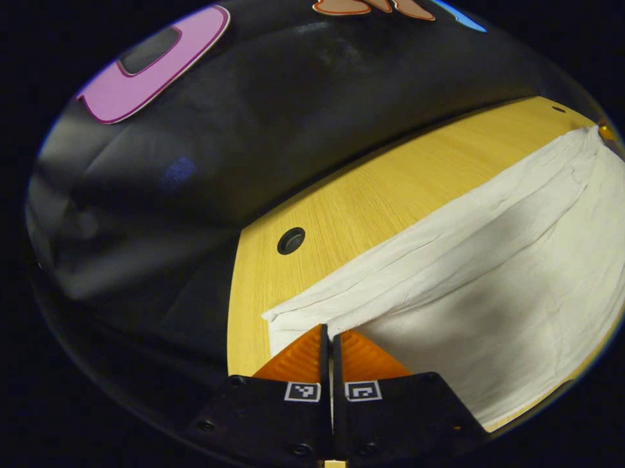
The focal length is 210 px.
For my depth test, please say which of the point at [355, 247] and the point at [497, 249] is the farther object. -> The point at [355, 247]
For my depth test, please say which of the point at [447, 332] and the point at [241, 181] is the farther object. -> The point at [241, 181]
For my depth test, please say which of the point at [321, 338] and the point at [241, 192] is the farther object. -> The point at [241, 192]
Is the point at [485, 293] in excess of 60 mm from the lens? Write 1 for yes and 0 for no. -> 1
